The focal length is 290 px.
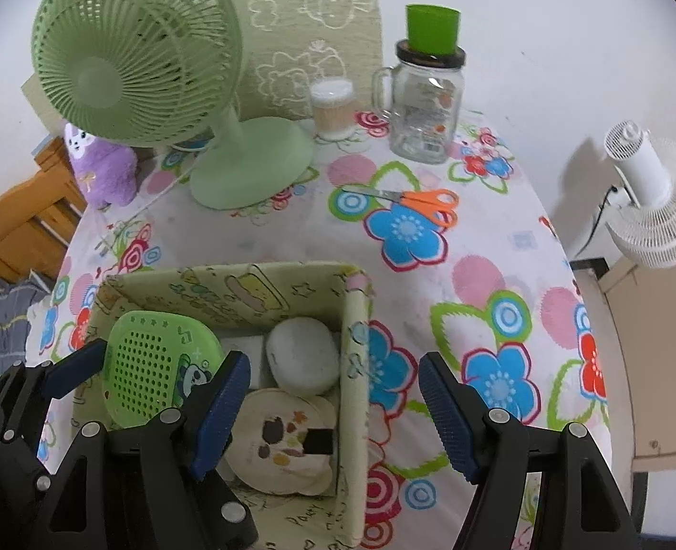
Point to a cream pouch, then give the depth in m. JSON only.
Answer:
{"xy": [284, 450], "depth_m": 0.163}

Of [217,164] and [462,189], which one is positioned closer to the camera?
[462,189]

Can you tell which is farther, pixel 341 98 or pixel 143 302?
pixel 341 98

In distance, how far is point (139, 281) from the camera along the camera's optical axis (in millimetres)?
172

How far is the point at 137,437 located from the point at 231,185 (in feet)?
1.029

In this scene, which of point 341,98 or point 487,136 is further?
point 487,136

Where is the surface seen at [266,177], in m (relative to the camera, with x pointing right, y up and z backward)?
(-0.084, 0.116, -0.327)

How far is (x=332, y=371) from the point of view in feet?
0.596

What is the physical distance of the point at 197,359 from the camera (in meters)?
0.128

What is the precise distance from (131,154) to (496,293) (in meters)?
0.504

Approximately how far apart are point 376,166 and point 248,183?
0.152m

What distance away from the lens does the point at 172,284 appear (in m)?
0.174

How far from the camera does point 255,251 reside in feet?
0.956

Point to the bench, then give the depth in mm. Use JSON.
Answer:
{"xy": [479, 250], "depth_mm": 265}

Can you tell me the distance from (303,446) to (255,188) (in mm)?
275

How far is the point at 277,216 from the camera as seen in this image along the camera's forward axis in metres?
0.310

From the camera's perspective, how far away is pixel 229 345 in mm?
211

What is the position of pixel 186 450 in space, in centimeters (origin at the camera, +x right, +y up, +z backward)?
(-4.1, -4.8, -6.2)

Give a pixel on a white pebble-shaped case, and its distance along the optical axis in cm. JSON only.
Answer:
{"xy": [303, 355], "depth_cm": 18.1}

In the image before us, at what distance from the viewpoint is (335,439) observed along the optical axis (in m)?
0.168
